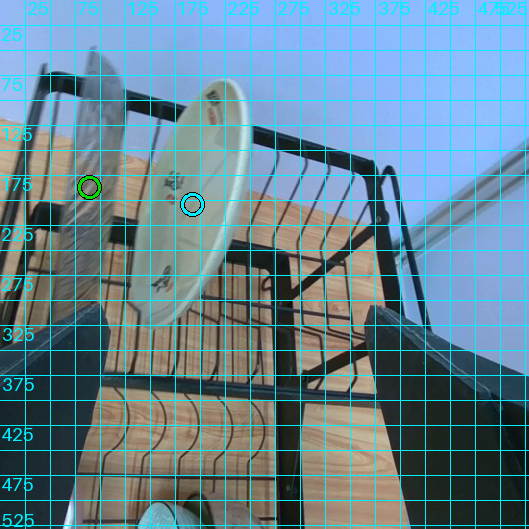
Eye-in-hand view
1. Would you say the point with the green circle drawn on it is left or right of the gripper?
Left.
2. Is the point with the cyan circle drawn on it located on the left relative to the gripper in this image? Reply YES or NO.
YES.
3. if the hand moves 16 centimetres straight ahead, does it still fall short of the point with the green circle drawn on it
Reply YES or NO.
NO.
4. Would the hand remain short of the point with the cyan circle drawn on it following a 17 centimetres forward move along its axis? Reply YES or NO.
NO.
